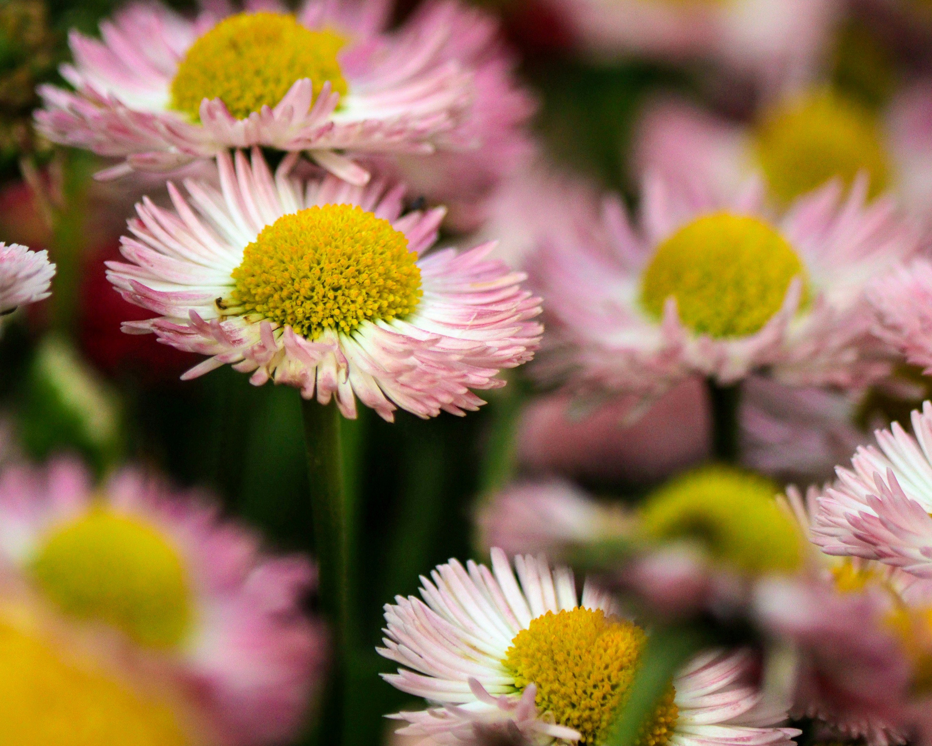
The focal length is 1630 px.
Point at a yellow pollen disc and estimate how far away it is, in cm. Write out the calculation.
Position in the image: (328, 271)
Edge pixels: (233, 277), (419, 268)
Size in pixels = √((419 - 233)² + (277 - 268)²) = 186 px
Real size ≈ 1.4 cm
Distance from the camera = focal length · real size / size in pixels = 1630 · 1.4 / 186 = 12.3 cm
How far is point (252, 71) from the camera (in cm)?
13.5
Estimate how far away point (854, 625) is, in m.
0.103
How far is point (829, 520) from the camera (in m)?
0.112
